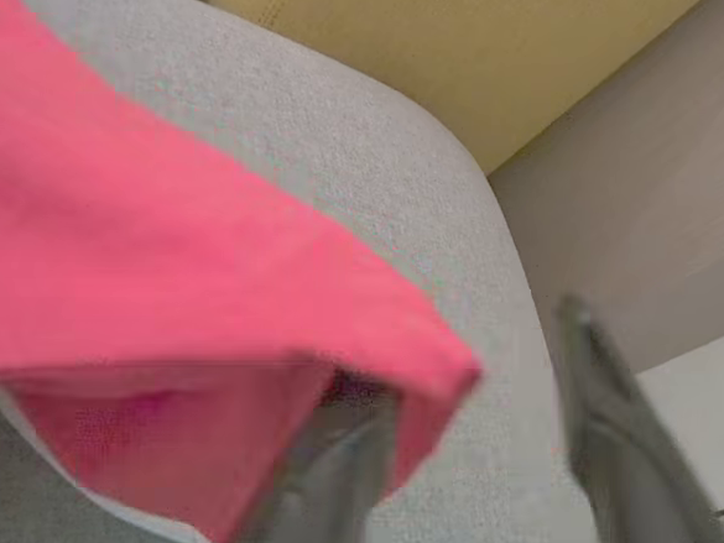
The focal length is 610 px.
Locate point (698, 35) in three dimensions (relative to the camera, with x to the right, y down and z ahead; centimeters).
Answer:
(26.9, -19.2, 45.3)

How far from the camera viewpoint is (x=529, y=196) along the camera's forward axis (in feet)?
1.934

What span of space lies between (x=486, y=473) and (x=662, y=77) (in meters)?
0.386

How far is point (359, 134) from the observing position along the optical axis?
33.7cm

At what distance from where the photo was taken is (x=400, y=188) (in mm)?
328

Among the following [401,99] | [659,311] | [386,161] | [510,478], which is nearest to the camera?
[510,478]

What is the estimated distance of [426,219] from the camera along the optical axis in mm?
327

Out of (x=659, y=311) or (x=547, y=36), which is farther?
(x=659, y=311)

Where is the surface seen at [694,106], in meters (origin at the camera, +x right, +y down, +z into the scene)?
(0.266, -0.133, 0.454)

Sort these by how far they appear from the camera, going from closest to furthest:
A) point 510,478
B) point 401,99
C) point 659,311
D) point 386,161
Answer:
point 510,478 → point 386,161 → point 401,99 → point 659,311

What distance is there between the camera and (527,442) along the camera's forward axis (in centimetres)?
28.6

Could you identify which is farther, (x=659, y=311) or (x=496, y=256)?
(x=659, y=311)

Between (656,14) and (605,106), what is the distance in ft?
0.313

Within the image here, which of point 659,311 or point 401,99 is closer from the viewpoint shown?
point 401,99

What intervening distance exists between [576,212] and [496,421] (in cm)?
32.4

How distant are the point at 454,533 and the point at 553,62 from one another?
0.378 m

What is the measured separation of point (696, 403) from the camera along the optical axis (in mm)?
666

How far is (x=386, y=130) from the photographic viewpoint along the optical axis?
357 mm

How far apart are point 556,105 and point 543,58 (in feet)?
0.214

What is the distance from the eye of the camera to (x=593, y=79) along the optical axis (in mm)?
503

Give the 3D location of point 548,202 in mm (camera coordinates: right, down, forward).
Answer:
(180, -67, 570)

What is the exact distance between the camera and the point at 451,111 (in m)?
0.502

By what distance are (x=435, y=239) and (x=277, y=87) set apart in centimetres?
11.1
